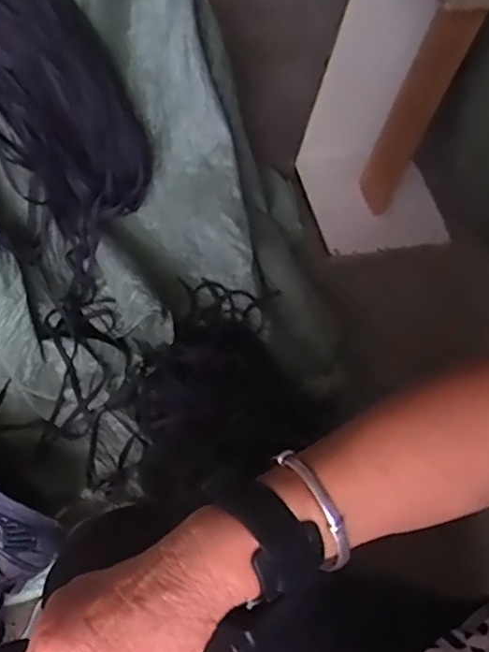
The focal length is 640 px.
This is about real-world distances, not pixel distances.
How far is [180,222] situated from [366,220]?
42.2cm

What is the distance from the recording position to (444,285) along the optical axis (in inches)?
45.81

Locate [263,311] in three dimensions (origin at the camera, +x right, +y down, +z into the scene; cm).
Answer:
(2.2, -1.5, 97.6)

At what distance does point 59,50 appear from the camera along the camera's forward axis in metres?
0.75

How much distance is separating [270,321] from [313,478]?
67.5 centimetres

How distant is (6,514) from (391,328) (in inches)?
29.46

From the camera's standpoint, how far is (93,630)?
0.26 meters

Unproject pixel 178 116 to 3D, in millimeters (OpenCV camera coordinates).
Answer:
(-102, -285, 977)

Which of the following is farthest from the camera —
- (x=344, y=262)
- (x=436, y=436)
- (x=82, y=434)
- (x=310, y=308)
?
(x=344, y=262)

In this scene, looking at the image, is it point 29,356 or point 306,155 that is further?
point 306,155

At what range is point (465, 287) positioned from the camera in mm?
1167

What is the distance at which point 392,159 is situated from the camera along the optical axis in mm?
1183

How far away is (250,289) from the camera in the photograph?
985mm

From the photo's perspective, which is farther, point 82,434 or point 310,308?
point 310,308

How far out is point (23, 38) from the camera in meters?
0.74

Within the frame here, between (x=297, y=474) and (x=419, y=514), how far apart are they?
0.228ft

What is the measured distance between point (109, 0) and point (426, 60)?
1.415ft

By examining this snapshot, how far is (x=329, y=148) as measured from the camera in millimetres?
1217

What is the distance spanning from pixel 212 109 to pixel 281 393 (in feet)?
1.34

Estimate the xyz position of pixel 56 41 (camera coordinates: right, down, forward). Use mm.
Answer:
(-211, -303, 751)

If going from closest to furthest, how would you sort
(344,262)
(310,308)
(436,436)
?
(436,436)
(310,308)
(344,262)

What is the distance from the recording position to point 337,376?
0.89m

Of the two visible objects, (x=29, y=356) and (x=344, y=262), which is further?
(x=344, y=262)
